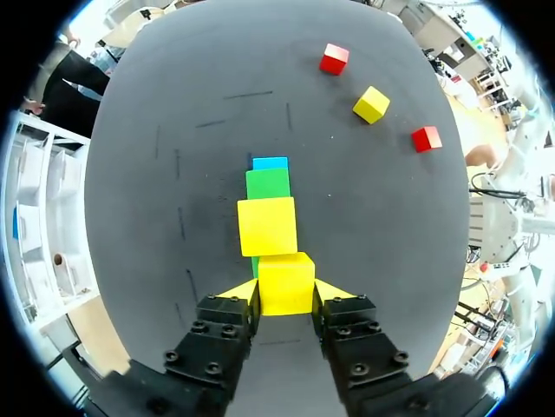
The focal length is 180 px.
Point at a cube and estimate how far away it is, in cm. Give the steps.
Pixel: (286, 281)
Opposite edges: (258, 287), (315, 282)
Apparent size = √((315 − 258)² + (287 − 282)²) = 57 px
Actual size ≈ 3.1 cm
Depth = focal length × actual size ÷ apparent size = 180 × 3.1 ÷ 57 = 9.8 cm
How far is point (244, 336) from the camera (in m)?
0.06
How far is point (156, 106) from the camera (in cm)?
17.1
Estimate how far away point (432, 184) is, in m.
0.20
